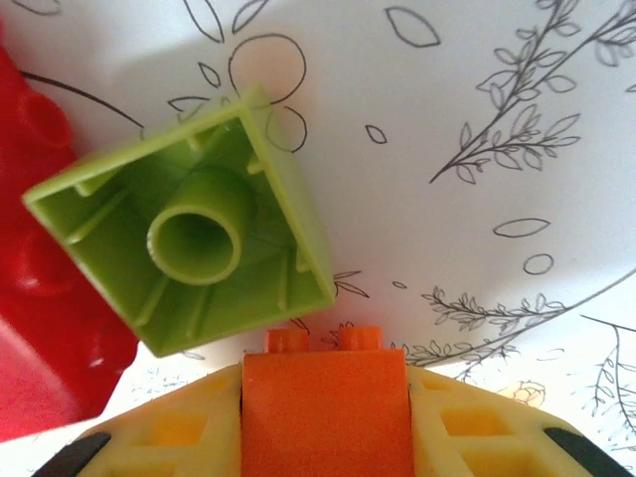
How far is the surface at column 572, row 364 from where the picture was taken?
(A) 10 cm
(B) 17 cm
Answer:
(A)
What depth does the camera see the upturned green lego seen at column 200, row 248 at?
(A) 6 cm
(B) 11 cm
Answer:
(A)
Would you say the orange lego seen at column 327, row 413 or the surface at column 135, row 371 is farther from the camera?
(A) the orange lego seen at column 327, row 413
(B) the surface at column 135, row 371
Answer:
(B)
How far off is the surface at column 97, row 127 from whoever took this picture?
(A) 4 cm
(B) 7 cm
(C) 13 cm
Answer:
(B)
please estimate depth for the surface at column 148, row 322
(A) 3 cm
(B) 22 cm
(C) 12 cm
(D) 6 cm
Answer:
(D)
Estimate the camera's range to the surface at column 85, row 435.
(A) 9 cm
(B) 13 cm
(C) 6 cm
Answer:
(C)
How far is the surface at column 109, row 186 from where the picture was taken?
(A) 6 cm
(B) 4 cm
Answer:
(A)
